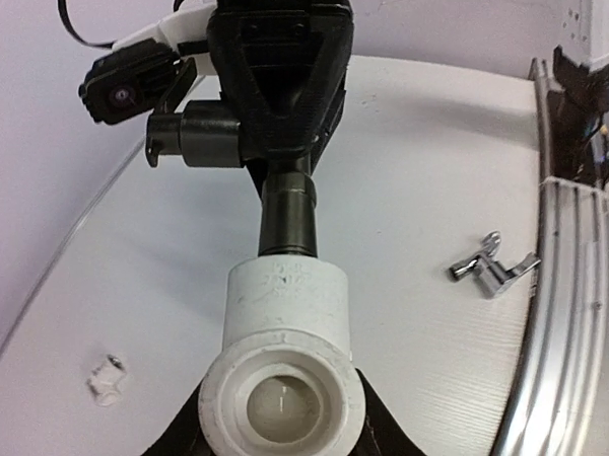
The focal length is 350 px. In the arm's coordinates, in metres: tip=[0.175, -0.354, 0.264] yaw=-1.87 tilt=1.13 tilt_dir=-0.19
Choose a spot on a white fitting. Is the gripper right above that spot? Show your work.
White fitting: at (281, 392)
Spot straight below the gripper: (288, 381)
Offset right in the picture ≈ 0.005 m (measured parallel to the ground, though from here the point appears left of the landing spot)
Offset up in the picture ≈ -0.007 m
Picture right, in the arm's axes = (cos(yaw), sin(yaw)) = (cos(-1.87), sin(-1.87)) = (-0.295, -0.956)
Picture up, in the arm's axes = (-sin(yaw), cos(yaw)) = (0.956, -0.295)
Move = offset right · picture right + offset up · picture up = 0.005 · (-0.295, -0.956) + (-0.007) · (0.956, -0.295) = (-0.008, -0.003) m
New position = tip + move = (0.175, -0.354) + (-0.008, -0.003) = (0.167, -0.357) m
Length of the move = √((-0.008)² + (-0.003)²) = 0.009 m
Lined up (within 0.02 m)? 0.009 < 0.02, so yes
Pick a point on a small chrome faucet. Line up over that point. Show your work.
Small chrome faucet: at (493, 278)
Spot straight below the gripper: (288, 381)
Offset right in the picture ≈ 0.169 m
Offset up in the picture ≈ 0.123 m
Picture right, in the arm's axes = (cos(yaw), sin(yaw)) = (cos(-1.87), sin(-1.87)) = (-0.295, -0.956)
Picture up, in the arm's axes = (-sin(yaw), cos(yaw)) = (0.956, -0.295)
Move = offset right · picture right + offset up · picture up = 0.169 · (-0.295, -0.956) + 0.123 · (0.956, -0.295) = (0.068, -0.198) m
New position = tip + move = (0.175, -0.354) + (0.068, -0.198) = (0.243, -0.552) m
Length of the move = √(0.068² + (-0.198)²) = 0.209 m
Lined up to begin with (within 0.02 m)? 0.209 ≥ 0.02, so no
